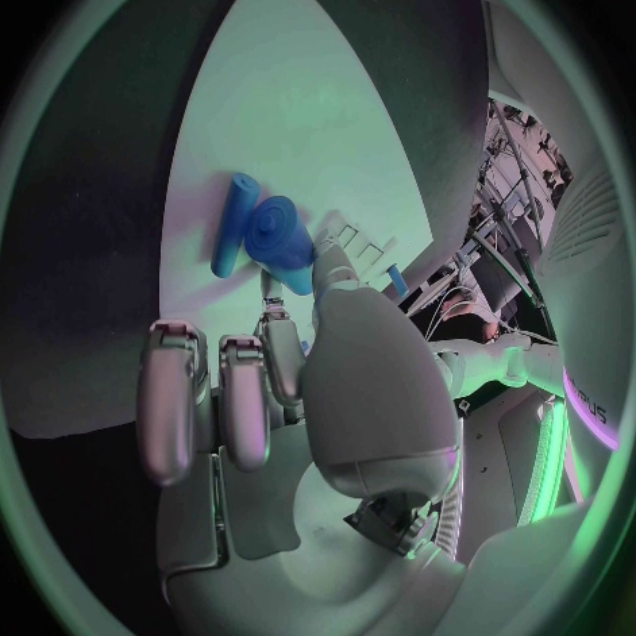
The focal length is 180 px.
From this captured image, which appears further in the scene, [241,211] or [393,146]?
[393,146]

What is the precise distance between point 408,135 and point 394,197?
0.178 feet

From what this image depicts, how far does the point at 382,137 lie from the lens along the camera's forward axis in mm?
95

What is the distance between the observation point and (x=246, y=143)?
0.065 meters

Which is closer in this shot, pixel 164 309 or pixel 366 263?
pixel 164 309

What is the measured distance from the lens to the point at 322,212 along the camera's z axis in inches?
4.94

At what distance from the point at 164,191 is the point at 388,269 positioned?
285 mm

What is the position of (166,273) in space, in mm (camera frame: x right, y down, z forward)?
(-94, -22, 88)

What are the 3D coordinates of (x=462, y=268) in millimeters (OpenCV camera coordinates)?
(1025, -279, 1031)

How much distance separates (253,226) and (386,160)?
107mm

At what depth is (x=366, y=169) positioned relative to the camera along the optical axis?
0.112 metres

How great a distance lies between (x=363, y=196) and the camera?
13.3cm

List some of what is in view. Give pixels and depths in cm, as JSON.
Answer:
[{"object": "board", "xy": [289, 115], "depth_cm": 6.4}]

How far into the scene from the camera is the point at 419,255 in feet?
1.115

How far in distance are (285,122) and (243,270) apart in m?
0.088

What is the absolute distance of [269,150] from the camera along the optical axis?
0.073 metres

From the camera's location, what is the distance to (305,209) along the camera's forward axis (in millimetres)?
116

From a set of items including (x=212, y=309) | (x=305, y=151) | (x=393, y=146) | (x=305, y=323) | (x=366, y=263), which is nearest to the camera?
(x=305, y=151)
